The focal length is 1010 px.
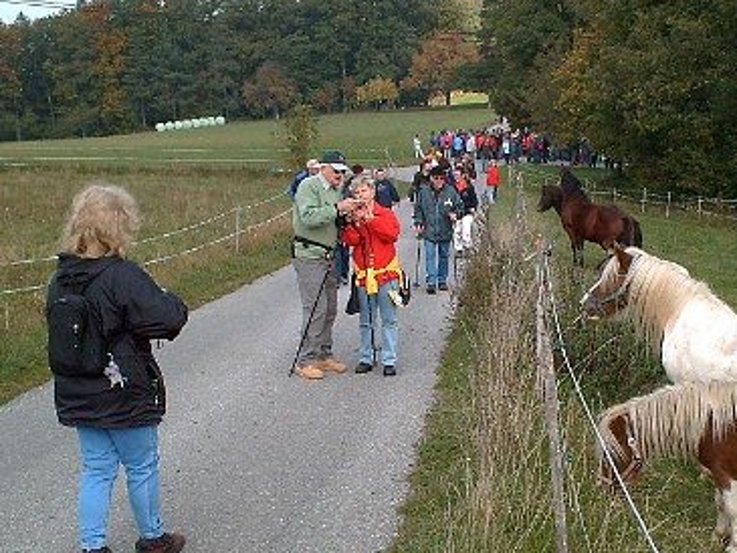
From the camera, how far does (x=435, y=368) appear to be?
959cm

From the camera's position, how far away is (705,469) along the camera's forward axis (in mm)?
5901

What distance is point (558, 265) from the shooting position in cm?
1148

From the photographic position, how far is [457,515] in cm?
503

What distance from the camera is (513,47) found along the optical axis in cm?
5164

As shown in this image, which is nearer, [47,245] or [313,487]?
[313,487]

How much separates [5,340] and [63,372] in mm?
6776

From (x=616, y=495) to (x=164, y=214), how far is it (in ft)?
76.1

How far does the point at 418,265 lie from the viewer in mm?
16101

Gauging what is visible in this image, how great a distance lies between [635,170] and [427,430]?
107ft

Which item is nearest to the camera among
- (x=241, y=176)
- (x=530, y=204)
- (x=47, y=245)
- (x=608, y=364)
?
(x=608, y=364)

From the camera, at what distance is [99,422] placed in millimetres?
4833

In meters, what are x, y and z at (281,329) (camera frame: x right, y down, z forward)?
(-1.00, 0.62, 11.81)

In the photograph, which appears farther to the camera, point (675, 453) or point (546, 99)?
point (546, 99)

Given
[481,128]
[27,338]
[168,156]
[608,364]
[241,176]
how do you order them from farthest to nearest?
[481,128], [168,156], [241,176], [27,338], [608,364]

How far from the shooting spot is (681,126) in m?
35.3

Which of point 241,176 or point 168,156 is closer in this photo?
point 241,176

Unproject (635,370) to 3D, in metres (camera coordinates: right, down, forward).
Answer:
(2.21, 0.78, 8.24)

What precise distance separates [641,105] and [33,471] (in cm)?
3151

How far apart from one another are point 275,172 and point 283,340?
114 feet

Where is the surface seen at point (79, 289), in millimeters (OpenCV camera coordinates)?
(-1320, 64, 4773)

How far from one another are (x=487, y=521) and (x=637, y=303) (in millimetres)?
3695

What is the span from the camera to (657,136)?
36.6m
